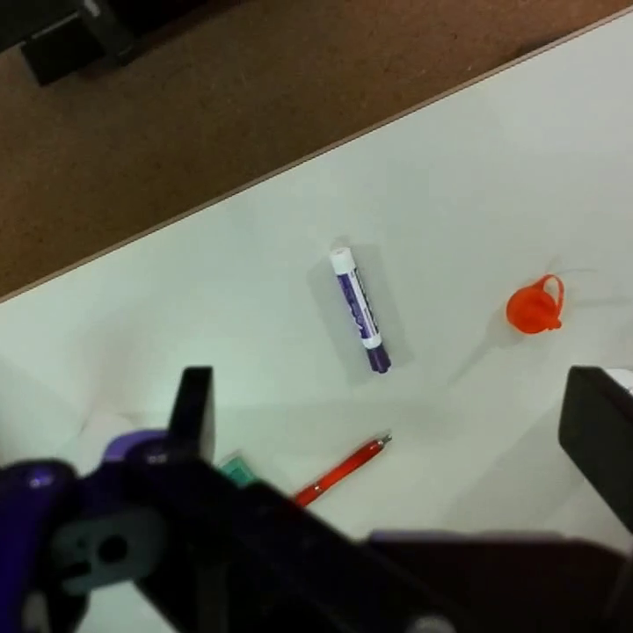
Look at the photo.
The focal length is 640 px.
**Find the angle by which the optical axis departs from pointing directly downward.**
20°

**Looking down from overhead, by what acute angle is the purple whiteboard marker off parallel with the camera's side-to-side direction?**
70°

